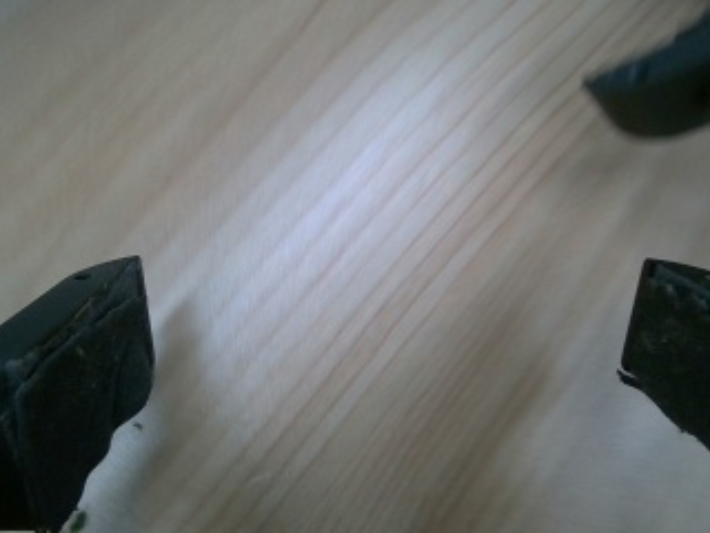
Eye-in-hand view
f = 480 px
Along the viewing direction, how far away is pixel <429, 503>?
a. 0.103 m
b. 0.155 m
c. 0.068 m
a
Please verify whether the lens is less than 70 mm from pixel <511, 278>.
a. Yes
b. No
b
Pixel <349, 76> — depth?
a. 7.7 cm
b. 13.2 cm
b
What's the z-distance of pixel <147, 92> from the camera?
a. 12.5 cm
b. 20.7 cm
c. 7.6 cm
a
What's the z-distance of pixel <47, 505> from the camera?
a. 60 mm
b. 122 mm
a
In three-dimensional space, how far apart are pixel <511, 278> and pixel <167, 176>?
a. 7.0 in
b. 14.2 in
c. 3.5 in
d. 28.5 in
c
